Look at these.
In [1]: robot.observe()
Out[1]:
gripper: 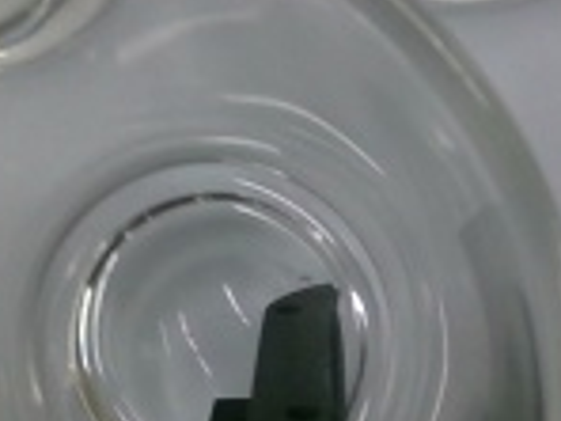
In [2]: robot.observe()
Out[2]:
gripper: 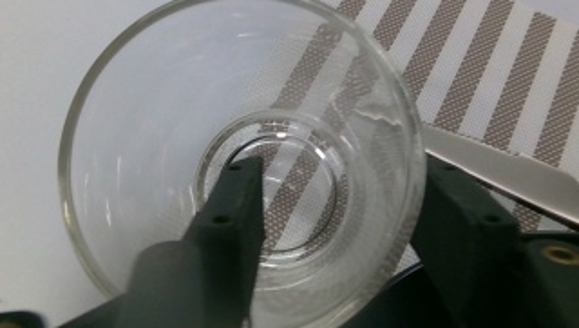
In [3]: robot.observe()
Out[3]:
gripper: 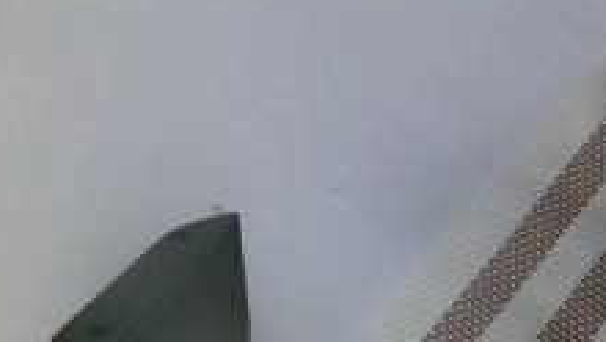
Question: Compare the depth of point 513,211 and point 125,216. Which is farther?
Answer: point 125,216

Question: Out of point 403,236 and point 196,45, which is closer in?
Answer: point 403,236

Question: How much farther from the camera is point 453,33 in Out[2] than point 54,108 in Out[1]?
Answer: 3.9 centimeters

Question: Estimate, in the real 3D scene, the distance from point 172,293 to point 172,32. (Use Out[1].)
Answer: 4.8 centimeters

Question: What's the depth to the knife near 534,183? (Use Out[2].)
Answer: 16.4 centimeters

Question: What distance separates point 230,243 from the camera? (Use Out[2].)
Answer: 7.2 centimeters

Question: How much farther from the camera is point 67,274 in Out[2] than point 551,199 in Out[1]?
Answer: 2.3 centimeters

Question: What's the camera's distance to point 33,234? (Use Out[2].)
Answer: 16.4 centimeters

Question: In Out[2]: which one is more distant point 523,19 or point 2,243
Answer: point 523,19

